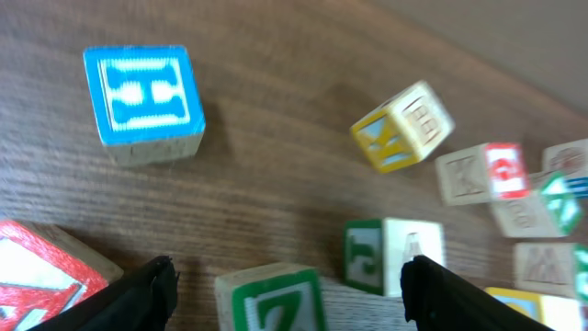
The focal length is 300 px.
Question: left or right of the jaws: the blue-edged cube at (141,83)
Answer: Left.

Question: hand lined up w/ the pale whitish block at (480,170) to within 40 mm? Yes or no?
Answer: No.

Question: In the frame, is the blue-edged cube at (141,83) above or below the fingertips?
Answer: Above.

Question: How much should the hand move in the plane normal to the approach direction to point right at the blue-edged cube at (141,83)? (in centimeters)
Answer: 5 cm left, 5 cm up.

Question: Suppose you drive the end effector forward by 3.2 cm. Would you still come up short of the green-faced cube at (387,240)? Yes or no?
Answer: No.

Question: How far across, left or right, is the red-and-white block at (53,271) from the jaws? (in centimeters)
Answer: 6 cm left.

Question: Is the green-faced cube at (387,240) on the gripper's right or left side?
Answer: Right.

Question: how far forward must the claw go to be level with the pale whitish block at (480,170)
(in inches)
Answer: ~3 in.

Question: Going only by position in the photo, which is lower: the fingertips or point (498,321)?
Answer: Point (498,321).

